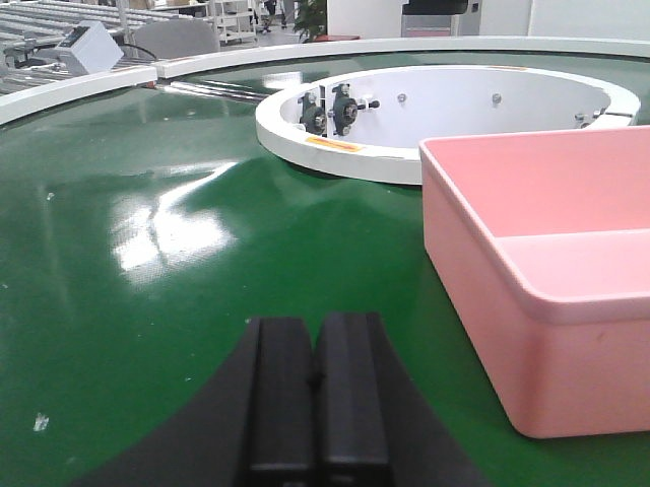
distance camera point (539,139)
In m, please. 0.430 m
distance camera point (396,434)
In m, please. 0.082 m
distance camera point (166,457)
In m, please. 0.074 m
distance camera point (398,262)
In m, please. 0.443 m
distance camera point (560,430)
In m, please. 0.265 m
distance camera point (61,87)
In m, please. 1.061 m
